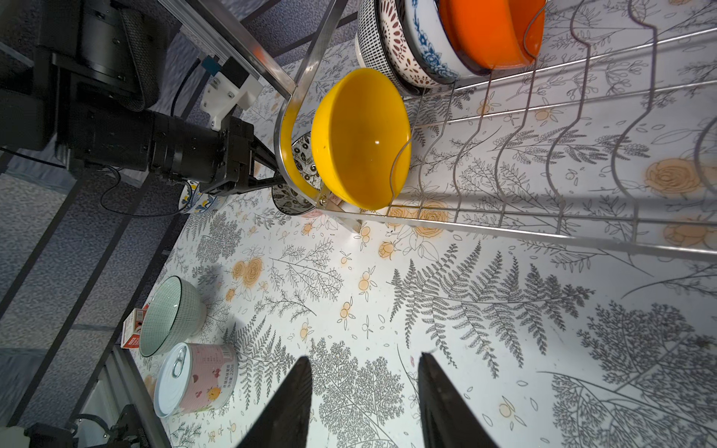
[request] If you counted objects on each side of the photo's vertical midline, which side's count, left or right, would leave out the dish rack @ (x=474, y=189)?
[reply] left
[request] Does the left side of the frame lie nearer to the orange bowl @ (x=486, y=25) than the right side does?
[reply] no
